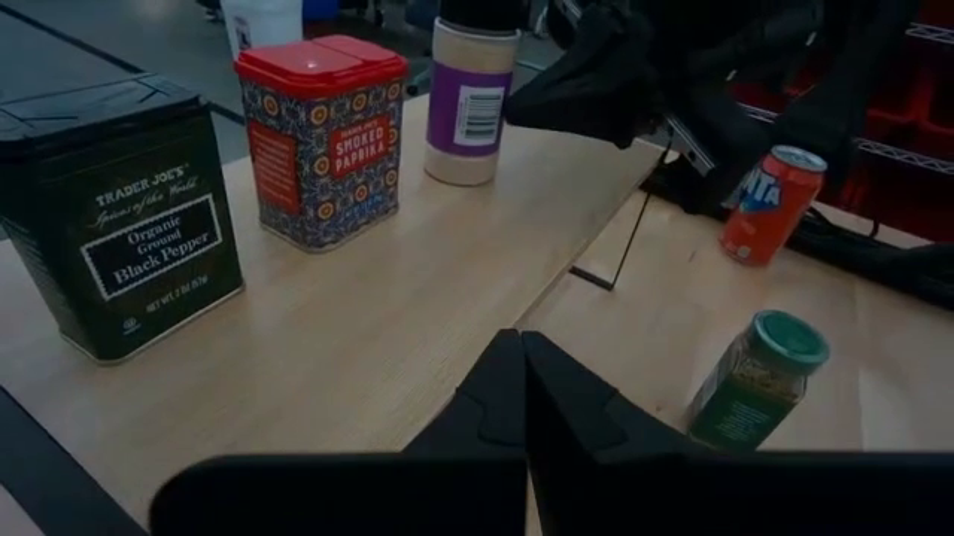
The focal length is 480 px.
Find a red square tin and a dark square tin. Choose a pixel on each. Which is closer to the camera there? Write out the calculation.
Red square tin: pixel (324, 137), depth ≈ 19.9 cm
Dark square tin: pixel (121, 209), depth ≈ 14.3 cm
Compare the depths: 14.3 < 19.9
Closer to the camera: dark square tin
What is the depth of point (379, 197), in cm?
24.7
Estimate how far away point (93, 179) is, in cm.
13.3
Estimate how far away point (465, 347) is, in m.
0.196
